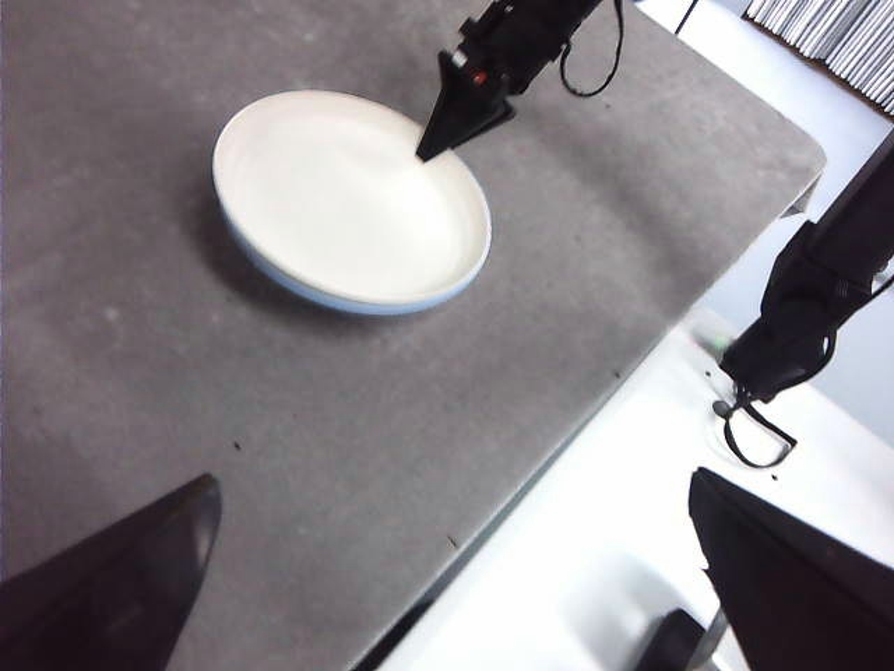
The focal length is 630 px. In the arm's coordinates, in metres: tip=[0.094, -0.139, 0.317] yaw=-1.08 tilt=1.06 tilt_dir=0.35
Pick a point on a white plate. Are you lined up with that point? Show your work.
White plate: at (368, 229)
Going straight down, the gripper lands: below the image
Offset right in the image ~ -0.017 m
Offset up in the image ~ 0.356 m
Image right, in the arm's axes = (cos(yaw), sin(yaw)) = (cos(-1.08), sin(-1.08)) = (0.471, -0.882)
Image up, in the arm's axes = (-sin(yaw), cos(yaw)) = (0.882, 0.471)
Move = offset right * image right + offset up * image up = -0.017 * (0.471, -0.882) + 0.356 * (0.882, 0.471) = (0.306, 0.183) m
Goal = tip + move = (0.094, -0.139) + (0.306, 0.183) = (0.400, 0.044) m
Length of the move = sqrt(0.306**2 + 0.183**2) = 0.357 m
Lined up (within 0.02 m)? 0.357 >= 0.02, so no
